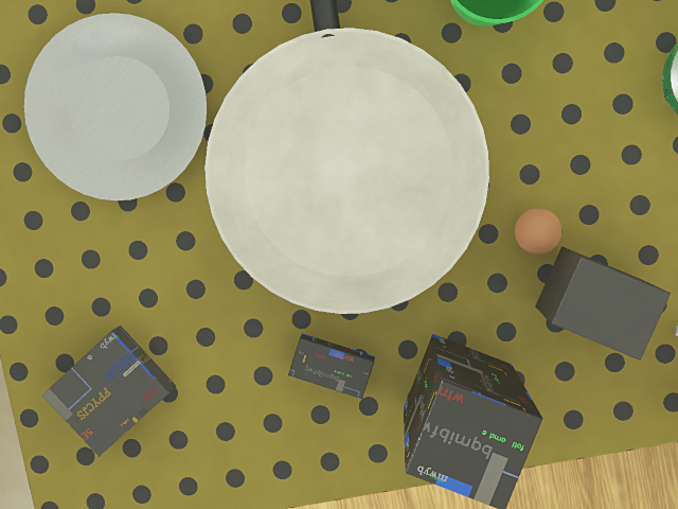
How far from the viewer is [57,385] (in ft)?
2.832

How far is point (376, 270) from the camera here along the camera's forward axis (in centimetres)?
86.2

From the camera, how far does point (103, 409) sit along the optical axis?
33.97 inches

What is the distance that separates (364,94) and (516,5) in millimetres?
148

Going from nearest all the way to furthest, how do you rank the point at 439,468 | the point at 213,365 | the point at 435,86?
the point at 439,468 < the point at 435,86 < the point at 213,365

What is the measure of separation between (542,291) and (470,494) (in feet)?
0.762

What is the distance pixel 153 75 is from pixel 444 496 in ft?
3.534

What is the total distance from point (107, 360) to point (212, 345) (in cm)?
9.4

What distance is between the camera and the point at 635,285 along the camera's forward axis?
2.495 feet

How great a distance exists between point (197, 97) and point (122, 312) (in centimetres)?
20.8

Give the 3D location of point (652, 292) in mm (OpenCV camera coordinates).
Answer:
(246, 30, 760)

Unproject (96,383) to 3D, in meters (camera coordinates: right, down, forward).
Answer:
(-0.216, 0.115, 0.861)

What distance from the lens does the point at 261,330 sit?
2.877 ft

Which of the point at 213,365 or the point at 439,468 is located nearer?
the point at 439,468

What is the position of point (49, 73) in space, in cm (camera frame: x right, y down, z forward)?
(-25.6, -16.0, 85.4)

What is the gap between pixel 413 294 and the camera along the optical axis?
0.820 meters

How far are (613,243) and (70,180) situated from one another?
484 millimetres

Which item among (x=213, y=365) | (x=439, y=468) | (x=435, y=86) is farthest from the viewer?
(x=213, y=365)

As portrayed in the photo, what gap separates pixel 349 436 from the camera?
0.881 metres

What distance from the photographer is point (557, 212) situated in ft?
2.793

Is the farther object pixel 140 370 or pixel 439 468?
pixel 140 370

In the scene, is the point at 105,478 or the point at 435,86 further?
the point at 105,478

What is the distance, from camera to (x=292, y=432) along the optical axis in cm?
88.4
